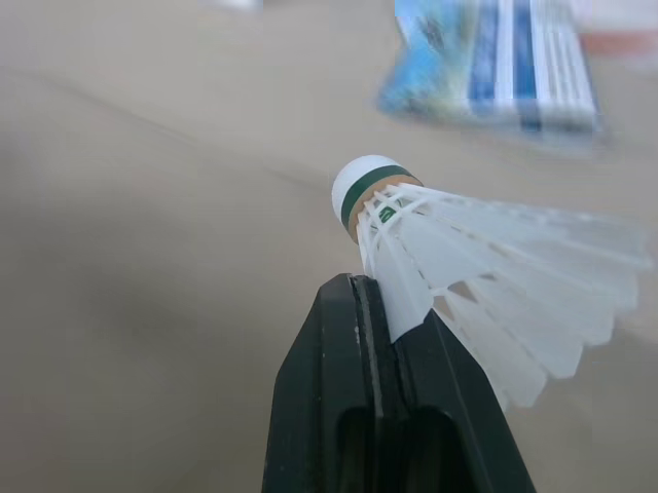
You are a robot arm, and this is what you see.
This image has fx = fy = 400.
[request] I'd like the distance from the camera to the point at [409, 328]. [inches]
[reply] ~2.7 inches
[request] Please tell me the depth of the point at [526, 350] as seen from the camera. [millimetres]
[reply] ~97 millimetres
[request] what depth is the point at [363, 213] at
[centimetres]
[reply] ~10.6 centimetres
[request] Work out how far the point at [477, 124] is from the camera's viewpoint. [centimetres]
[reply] ~21.8 centimetres
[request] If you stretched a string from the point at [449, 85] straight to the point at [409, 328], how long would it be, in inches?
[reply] ~8.0 inches
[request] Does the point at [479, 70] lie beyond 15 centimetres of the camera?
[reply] yes
